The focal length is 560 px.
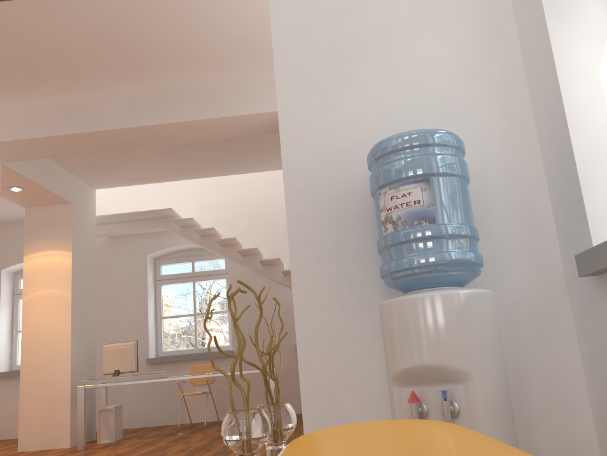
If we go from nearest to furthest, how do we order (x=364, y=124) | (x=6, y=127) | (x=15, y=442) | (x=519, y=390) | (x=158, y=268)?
1. (x=519, y=390)
2. (x=364, y=124)
3. (x=6, y=127)
4. (x=15, y=442)
5. (x=158, y=268)

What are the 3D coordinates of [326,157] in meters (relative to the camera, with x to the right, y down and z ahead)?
(0.10, -0.31, 2.49)

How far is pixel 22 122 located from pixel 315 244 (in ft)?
13.7

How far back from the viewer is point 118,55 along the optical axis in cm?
483

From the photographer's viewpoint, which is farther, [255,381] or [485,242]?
[255,381]

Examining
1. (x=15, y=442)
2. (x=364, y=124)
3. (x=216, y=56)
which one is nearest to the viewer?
(x=364, y=124)

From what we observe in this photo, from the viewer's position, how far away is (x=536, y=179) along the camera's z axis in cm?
239

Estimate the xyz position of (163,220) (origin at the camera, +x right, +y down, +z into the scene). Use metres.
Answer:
(-2.10, -0.11, 8.53)

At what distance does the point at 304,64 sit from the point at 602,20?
1238mm

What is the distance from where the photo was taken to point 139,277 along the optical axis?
9.04 metres

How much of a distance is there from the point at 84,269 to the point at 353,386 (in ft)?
20.0

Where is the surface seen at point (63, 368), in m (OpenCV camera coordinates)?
(-2.91, 1.70, 6.88)

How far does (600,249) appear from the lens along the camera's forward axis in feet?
5.96

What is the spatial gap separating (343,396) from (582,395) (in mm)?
931

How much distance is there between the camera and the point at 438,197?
1.97 metres

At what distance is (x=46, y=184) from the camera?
22.1 feet

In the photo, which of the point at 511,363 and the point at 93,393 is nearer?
the point at 511,363

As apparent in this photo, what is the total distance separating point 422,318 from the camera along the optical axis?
1864mm

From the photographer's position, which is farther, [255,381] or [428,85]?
[255,381]

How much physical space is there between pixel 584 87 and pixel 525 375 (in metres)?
1.14

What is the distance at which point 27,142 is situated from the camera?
5.43 meters

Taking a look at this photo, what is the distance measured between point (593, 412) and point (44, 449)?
644 cm

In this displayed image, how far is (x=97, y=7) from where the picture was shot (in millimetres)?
4194
